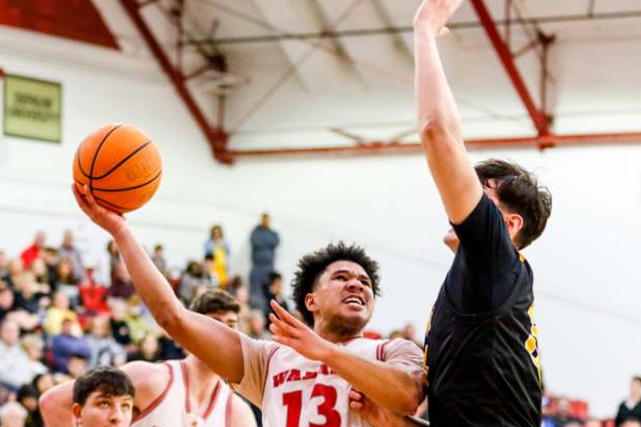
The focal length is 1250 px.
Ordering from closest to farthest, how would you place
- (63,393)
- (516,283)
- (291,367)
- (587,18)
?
(516,283) → (291,367) → (63,393) → (587,18)

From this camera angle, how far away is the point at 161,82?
22.3 m

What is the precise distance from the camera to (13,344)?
44.3ft

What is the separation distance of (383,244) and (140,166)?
16.6 m

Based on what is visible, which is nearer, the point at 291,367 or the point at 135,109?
the point at 291,367

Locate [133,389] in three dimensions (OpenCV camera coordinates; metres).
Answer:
(-0.96, 0.90, 6.34)

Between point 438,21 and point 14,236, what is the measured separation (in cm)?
1629

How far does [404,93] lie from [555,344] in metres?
4.96

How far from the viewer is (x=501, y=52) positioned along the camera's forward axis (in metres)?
19.0

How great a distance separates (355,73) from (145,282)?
678 inches

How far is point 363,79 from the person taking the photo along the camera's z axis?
70.6ft

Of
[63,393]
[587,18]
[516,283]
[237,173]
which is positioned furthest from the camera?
[237,173]

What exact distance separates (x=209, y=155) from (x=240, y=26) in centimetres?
248

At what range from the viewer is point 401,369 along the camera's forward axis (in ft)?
14.4

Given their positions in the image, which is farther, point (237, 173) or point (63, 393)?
point (237, 173)

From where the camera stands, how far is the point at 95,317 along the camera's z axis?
15472mm

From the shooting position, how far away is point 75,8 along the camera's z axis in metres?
21.0

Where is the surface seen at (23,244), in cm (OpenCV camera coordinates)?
(-465, 48, 1947)

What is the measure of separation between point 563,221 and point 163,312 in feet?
51.1

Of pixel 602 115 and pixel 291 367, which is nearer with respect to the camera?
pixel 291 367

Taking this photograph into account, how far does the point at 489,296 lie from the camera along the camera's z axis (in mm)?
3937

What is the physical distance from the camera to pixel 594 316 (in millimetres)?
19175

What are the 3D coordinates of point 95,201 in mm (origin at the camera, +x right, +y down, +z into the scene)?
(-843, -46, 4657)
